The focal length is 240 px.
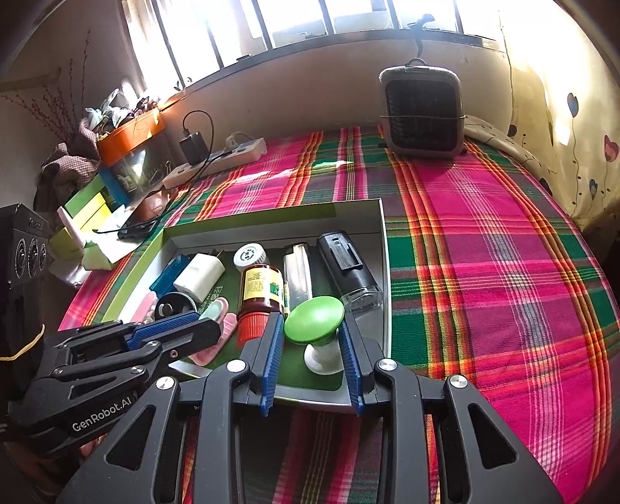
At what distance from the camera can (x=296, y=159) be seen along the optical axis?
0.372 metres

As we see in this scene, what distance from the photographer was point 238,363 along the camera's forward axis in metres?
0.079

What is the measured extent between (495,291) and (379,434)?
124 millimetres

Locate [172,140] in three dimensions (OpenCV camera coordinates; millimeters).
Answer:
(-414, -366, 573)

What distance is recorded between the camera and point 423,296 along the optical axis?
5.85 inches

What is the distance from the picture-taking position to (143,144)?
480 millimetres

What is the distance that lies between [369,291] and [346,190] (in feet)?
0.531

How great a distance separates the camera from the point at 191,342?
0.119 m

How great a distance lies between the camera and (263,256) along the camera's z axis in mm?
191

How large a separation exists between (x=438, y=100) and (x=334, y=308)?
287 mm

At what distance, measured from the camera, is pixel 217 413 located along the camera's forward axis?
0.055m

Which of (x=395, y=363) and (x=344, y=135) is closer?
(x=395, y=363)

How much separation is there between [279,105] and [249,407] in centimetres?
56.4

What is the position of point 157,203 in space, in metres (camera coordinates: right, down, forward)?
(-0.286, -0.107, 0.378)

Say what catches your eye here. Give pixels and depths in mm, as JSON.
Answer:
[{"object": "green knob", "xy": [315, 320], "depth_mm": 113}]

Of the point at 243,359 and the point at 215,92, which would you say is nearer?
the point at 243,359

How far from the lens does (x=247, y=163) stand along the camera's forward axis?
41.7cm

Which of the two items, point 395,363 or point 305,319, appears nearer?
point 395,363
